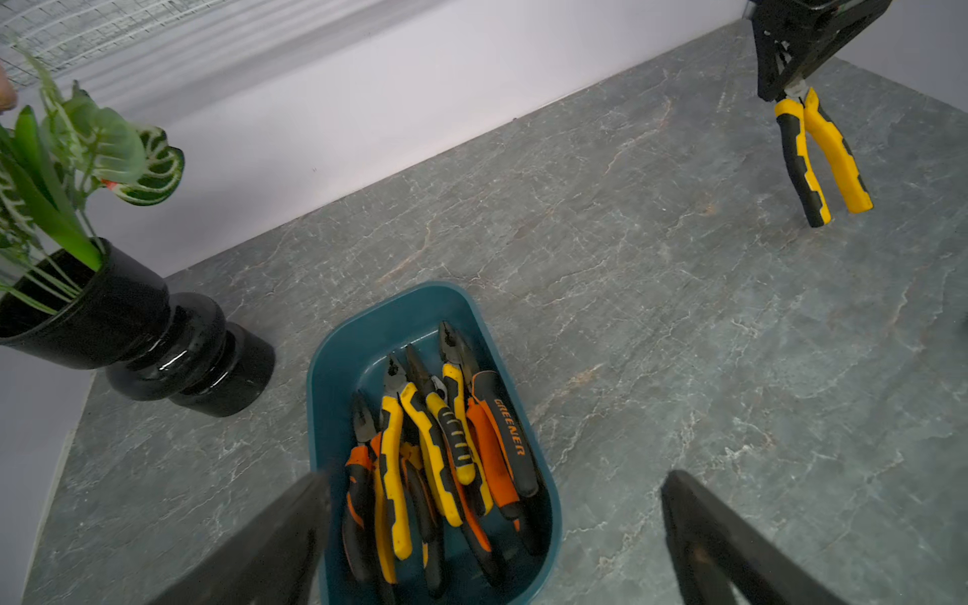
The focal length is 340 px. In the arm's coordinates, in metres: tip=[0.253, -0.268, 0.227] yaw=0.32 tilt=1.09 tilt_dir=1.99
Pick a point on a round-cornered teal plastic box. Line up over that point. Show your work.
Round-cornered teal plastic box: pixel (336, 367)
Where the gripper would land: (536, 530)
Gap right in the picture ≈ -0.185 m
Gap up in the picture ≈ 0.126 m
Picture right, in the arm's axes = (cos(yaw), sin(yaw)) = (cos(0.32), sin(0.32)) = (0.949, 0.315)
Picture up, in the arm's axes = (-sin(yaw), cos(yaw)) = (-0.315, 0.949)
Move = gap right × picture right + gap up × picture up = -0.185 × (0.949, 0.315) + 0.126 × (-0.315, 0.949) = (-0.215, 0.061) m
Goal = tip + move = (0.253, -0.268) + (-0.215, 0.061) = (0.038, -0.207) m
Distance to move = √((-0.215)² + 0.061²) = 0.223 m
Lined up before moving (within 0.02 m)? 0.223 ≥ 0.02, so no
